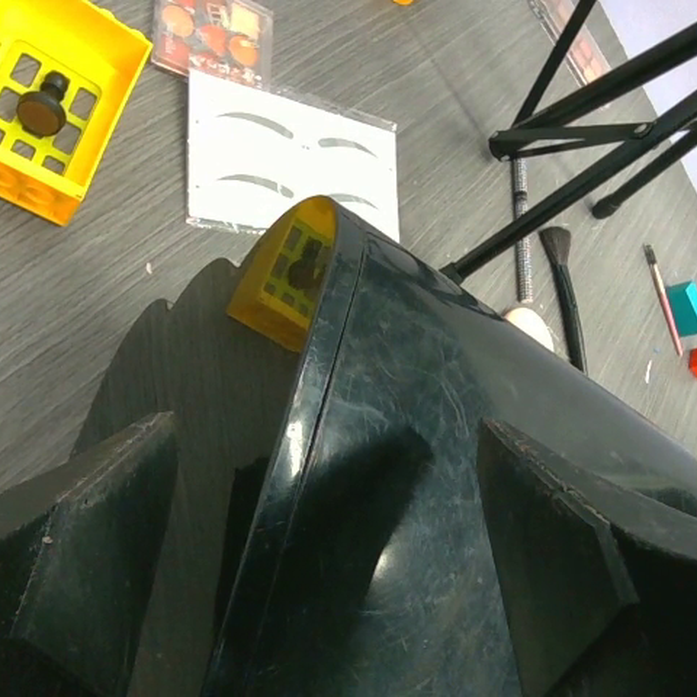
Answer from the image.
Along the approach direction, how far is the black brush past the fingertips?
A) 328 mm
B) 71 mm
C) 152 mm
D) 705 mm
A
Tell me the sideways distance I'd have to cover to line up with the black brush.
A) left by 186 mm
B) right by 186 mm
B
